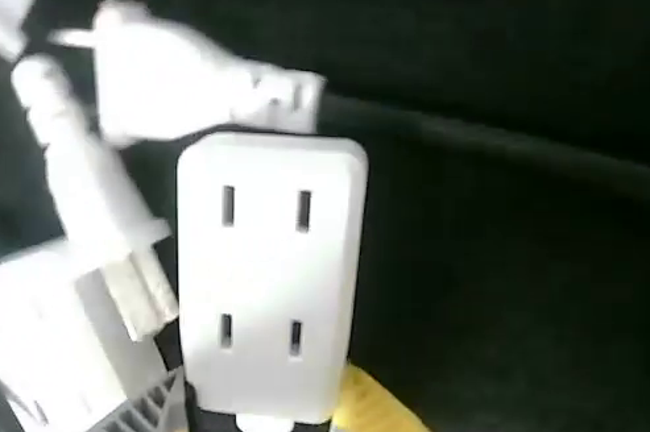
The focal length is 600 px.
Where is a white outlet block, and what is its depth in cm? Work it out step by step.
Location: (269, 257)
Edges: (178, 281), (355, 289)
Span in pixels = √((355 − 178)² + (289 − 281)²) = 177 px
Actual span ≈ 3.2 cm
Depth = focal length × actual span ÷ span in pixels = 600 × 3.2 ÷ 177 = 10.8 cm
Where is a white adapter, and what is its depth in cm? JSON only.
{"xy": [49, 336], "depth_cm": 13.6}
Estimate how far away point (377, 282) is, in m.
0.117
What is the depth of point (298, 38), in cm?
10.5
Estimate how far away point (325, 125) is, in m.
0.109
